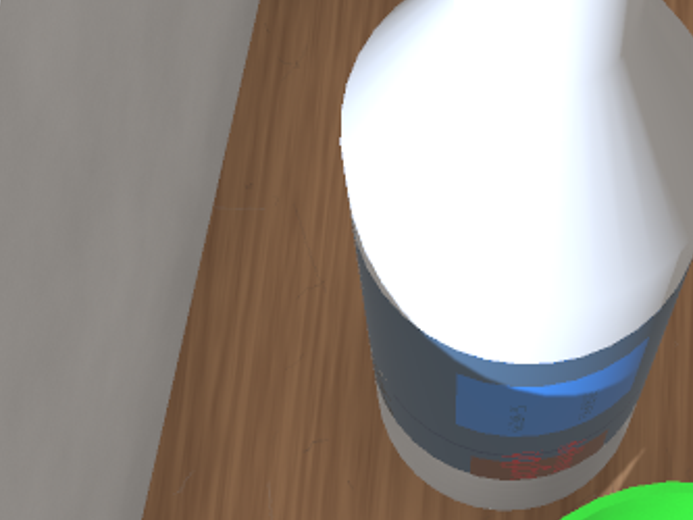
Operator: Quick check: how far is the point at (662, 227) from the bottle seen at (535, 121)?
Robot: ~43 mm.
Operator: 400 mm — is the bottle seen at (535, 121) closer than that to the camera?
Robot: Yes.
Operator: What's the distance from my viewpoint to the point at (342, 34)?
Robot: ~553 mm.
Operator: what is distance between the point at (119, 373) and the point at (146, 130)
Robot: ~63 mm.
Operator: distance from camera to the point at (146, 130)?
Robot: ~436 mm.
Operator: Can you tell if the point at (465, 121) is closer to the camera than the point at (119, 373)?
Robot: Yes.
Operator: closer one? the point at (617, 146) / the point at (21, 200)
Robot: The point at (617, 146).
Operator: What is the true 3D distance from the point at (465, 121) to the point at (21, 200)?
Robot: ~98 mm.
